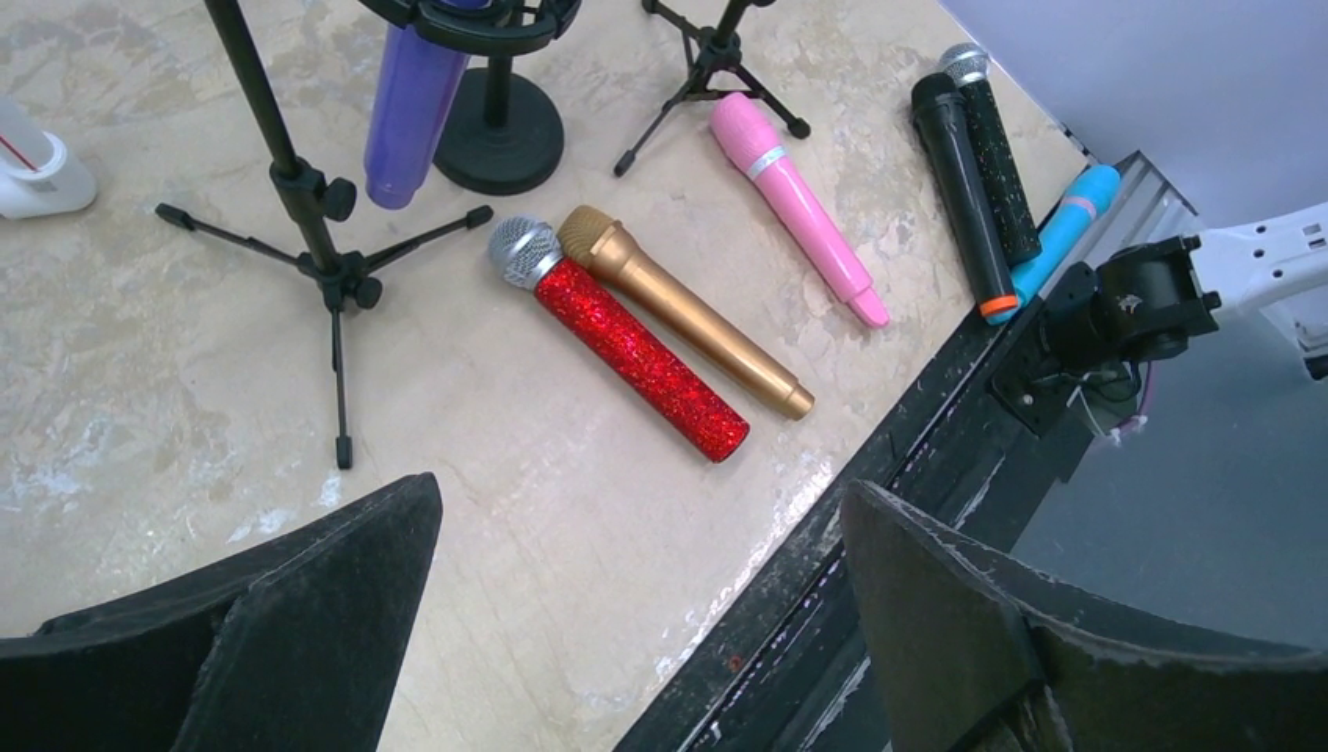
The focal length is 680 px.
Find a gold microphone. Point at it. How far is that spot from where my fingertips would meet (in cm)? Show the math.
Where the fingertips would meet: at (639, 491), depth ≈ 14.8 cm
Gold microphone: at (602, 246), depth ≈ 49.2 cm
Ahead = object depth - fingertip depth = 49.2 - 14.8 = 34.4 cm
Right of the fingertips ≈ -4.4 cm
Down from the fingertips ≈ -12.0 cm
Total distance = sqrt(ahead^2 + right^2 + down^2) = sqrt(34.4^2 + (-4.4)^2 + (-12.0)^2) = 36.7 cm
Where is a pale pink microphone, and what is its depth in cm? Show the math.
Location: (744, 132)
Edges: (720, 102), (886, 323)
Size in pixels = sqrt((886 - 720)^2 + (323 - 102)^2) = 276 px
True size ≈ 23.4 cm
Depth = focal length * true size / size in pixels = 680 * 23.4 / 276 = 57.7 cm
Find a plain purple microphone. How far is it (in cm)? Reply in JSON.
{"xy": [422, 69], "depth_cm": 27.9}
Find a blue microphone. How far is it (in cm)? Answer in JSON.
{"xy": [1090, 195], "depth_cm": 69.4}
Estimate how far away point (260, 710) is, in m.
0.08
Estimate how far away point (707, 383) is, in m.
0.53
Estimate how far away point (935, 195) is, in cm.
66.4
